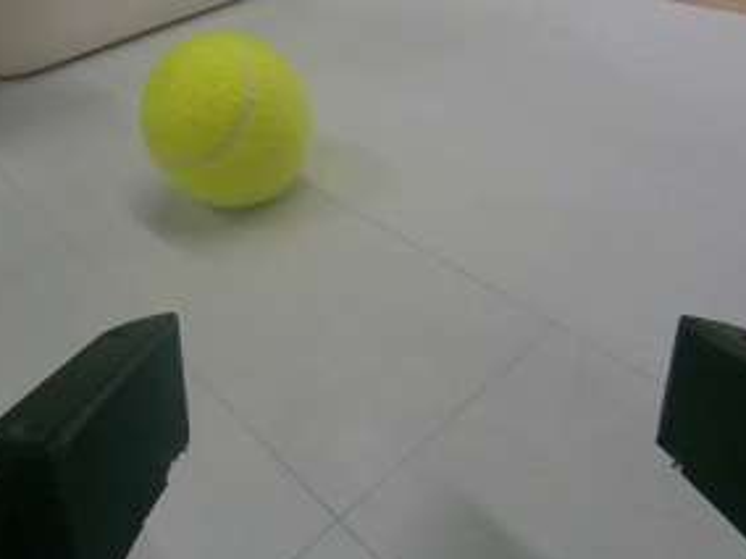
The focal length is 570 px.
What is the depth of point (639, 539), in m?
0.134
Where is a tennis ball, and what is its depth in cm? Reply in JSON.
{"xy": [224, 98], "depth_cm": 20.1}
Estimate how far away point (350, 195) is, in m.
0.245
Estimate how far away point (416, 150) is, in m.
0.267
